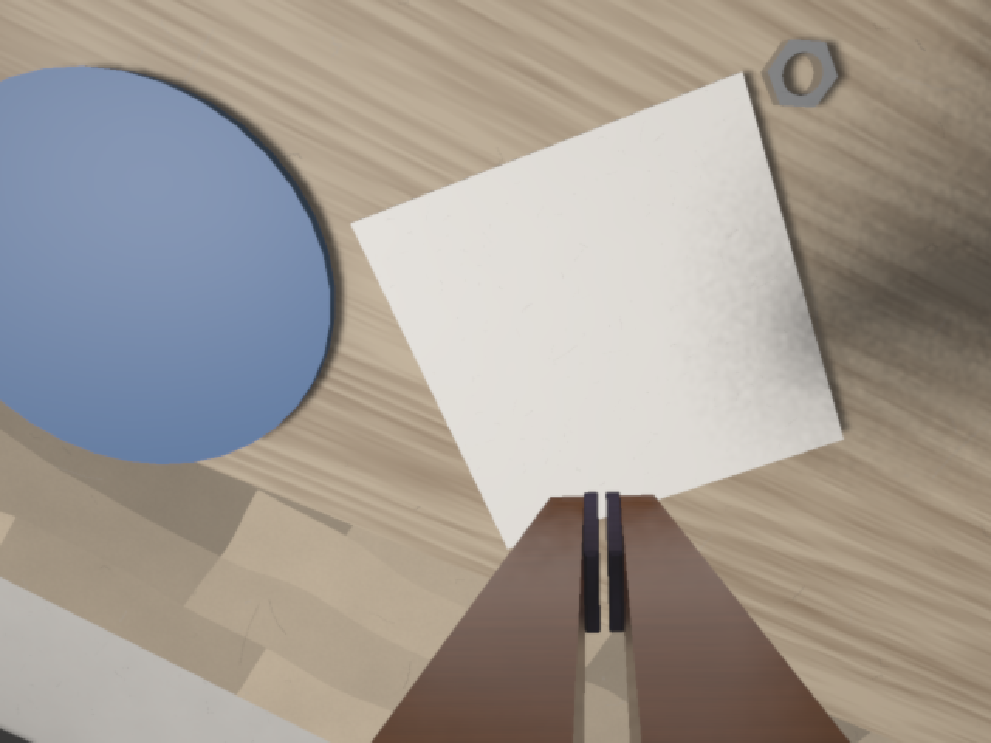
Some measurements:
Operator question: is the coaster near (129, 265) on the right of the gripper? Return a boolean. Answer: false
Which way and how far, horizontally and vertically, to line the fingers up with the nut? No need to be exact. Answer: 5 cm to the right and 6 cm up
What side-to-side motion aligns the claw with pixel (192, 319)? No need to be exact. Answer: 10 cm to the left
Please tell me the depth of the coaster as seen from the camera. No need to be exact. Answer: 17 cm
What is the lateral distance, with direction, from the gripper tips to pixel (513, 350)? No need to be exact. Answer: 2 cm to the left
